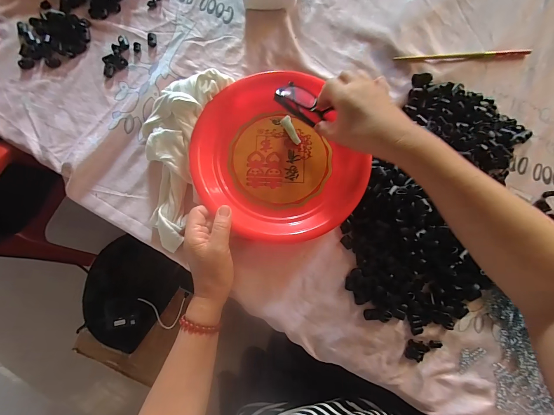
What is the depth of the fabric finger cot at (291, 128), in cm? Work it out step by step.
Edge pixels: (283, 117), (300, 143)
Physical size ≈ 4.8 cm
Size in the image = sqrt((300 - 283)^2 + (143 - 117)^2) = 31 px
Focal length ≈ 270 px
Depth = focal length * physical size / size in the image = 270 * 4.8 / 31 = 41.8 cm
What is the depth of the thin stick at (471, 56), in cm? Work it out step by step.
Edge pixels: (393, 59), (532, 52)
Physical size ≈ 22.4 cm
Size in the image = sqrt((532 - 393)^2 + (59 - 52)^2) = 139 px
Depth = focal length * physical size / size in the image = 270 * 22.4 / 139 = 43.5 cm
